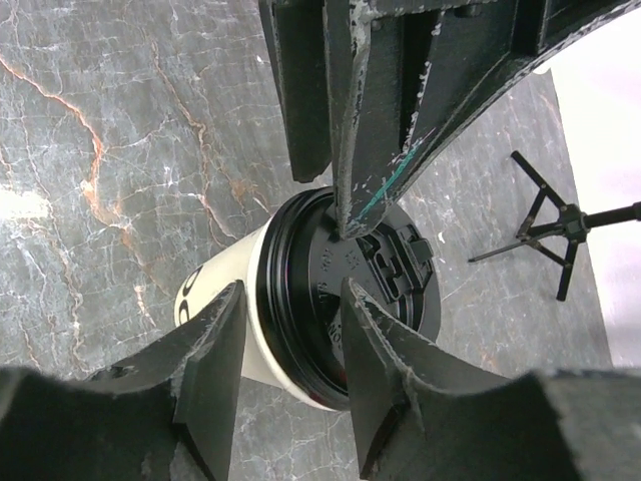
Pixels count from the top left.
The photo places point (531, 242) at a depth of 0.488 m.
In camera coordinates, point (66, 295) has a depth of 0.209 m.
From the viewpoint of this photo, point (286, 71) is 0.174 m away.
